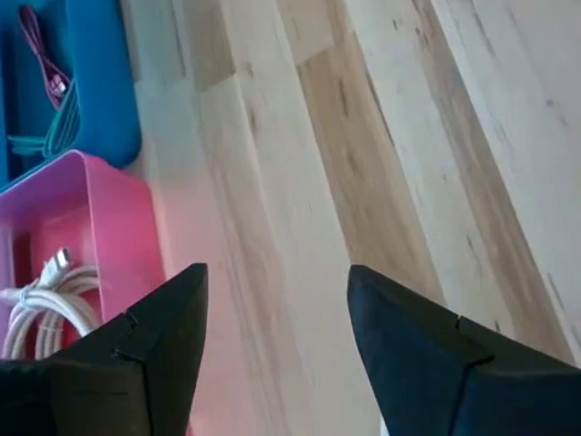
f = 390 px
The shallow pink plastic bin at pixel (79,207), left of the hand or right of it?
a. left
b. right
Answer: a
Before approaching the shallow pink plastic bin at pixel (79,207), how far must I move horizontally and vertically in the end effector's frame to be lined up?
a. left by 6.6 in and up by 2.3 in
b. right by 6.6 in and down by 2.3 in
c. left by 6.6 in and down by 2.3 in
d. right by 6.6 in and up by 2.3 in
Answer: c
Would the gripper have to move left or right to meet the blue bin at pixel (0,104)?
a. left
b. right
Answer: a
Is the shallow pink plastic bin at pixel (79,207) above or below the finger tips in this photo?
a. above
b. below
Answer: a
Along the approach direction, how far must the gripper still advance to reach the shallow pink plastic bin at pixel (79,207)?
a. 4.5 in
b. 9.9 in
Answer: b
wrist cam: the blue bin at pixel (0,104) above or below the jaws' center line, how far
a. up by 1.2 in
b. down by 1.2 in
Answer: a
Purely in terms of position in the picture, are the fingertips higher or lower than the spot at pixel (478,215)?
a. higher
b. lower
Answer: b
